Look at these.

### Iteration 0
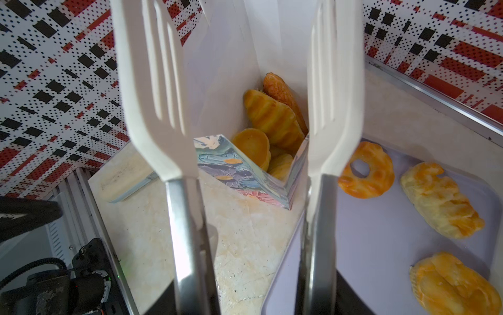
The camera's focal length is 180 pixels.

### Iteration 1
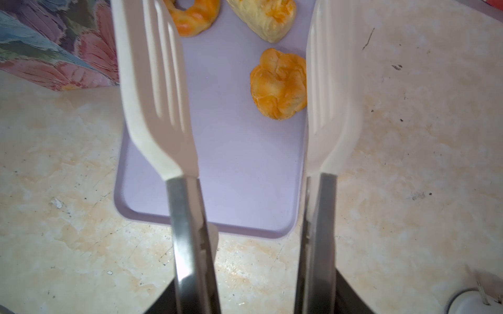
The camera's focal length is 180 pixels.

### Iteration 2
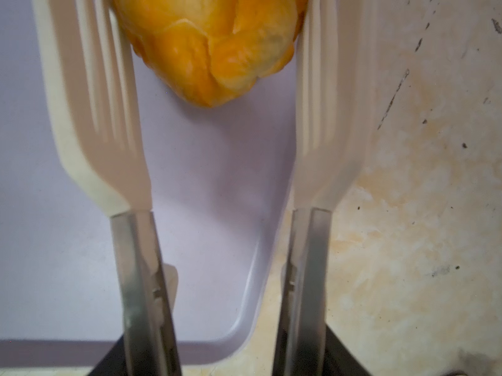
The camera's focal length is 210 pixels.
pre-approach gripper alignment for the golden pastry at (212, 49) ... Left 0 centimeters; up 9 centimeters.
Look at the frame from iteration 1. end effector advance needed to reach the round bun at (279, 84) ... 17 centimeters.
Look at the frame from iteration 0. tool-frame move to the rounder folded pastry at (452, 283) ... Right 27 centimeters; down 17 centimeters; forward 7 centimeters.
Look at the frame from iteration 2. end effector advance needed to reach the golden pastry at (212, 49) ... 3 centimeters.
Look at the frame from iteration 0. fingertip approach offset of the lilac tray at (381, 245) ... 14 centimeters.
